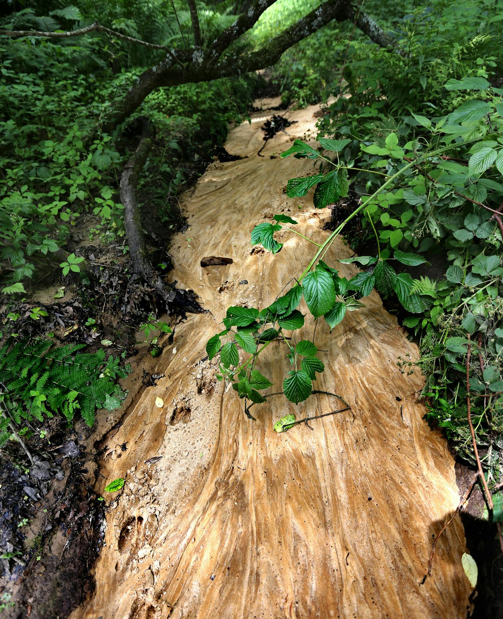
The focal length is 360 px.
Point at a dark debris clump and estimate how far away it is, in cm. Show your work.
Position in the image: (274, 128)
Edge pixels: (257, 154), (285, 117)
Size in the image = sqrt((285 - 257)^2 + (154 - 117)^2) = 46 px
True size ≈ 27.3 cm
Distance = focal length * true size / size in the image = 360 * 27.3 / 46 = 213.7 cm
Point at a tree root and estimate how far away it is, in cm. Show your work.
Position in the image: (137, 232)
Edge pixels: (144, 119), (168, 312)
Size in the image = sqrt((168 - 144)^2 + (312 - 119)^2) = 194 px
True size ≈ 77.2 cm
Distance = focal length * true size / size in the image = 360 * 77.2 / 194 = 143.3 cm
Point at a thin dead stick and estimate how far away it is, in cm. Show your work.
Position in the image: (472, 430)
Edge pixels: (466, 334), (490, 510)
Size in the image = sqrt((490 - 466)^2 + (510 - 334)^2) = 178 px
True size ≈ 39.1 cm
Distance = focal length * true size / size in the image = 360 * 39.1 / 178 = 79.1 cm
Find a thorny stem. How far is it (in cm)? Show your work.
Position in the image: (451, 520)
Edge pixels: (425, 577), (477, 473)
Size in the image = sqrt((477 - 425)^2 + (577 - 473)^2) = 116 px
True size ≈ 26.5 cm
Distance = focal length * true size / size in the image = 360 * 26.5 / 116 = 82.2 cm
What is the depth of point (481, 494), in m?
0.814
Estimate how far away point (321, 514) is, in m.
0.836
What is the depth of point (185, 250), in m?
1.463
